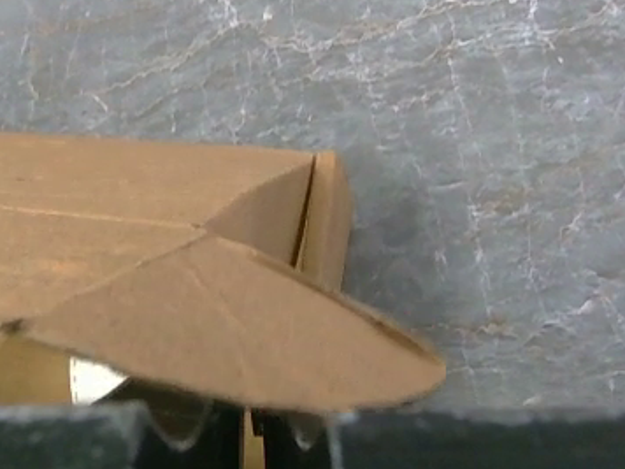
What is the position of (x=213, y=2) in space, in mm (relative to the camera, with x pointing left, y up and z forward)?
(41, 96, 278)

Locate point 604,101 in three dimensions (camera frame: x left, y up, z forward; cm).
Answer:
(-9.9, 4.6, 23.8)

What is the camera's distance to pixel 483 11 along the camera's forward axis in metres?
0.258

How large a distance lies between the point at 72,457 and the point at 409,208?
20.8 centimetres

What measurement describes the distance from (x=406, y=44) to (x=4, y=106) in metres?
0.166

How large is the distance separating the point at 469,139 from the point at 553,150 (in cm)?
2.7

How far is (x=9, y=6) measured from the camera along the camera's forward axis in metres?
0.295

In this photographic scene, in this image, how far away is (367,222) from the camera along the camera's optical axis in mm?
235

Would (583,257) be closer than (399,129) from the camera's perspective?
Yes

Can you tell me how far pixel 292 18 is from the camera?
0.269 m

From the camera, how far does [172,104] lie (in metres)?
0.263

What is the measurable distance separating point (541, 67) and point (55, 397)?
0.679 feet

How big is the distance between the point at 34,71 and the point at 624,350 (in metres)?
0.243

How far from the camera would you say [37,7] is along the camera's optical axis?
29.2 centimetres

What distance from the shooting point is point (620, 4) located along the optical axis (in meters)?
0.250

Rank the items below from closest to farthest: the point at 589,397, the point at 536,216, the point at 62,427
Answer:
the point at 62,427, the point at 589,397, the point at 536,216

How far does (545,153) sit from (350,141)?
6.6 centimetres

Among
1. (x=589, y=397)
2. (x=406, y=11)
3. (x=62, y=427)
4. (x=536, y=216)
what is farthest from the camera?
(x=406, y=11)

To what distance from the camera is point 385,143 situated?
244 mm

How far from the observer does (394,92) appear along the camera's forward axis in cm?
25.1

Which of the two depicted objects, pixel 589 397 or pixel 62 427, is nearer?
pixel 62 427

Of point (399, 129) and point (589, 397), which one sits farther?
point (399, 129)

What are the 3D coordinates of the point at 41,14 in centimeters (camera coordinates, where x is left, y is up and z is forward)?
(12.0, 9.7, 29.0)
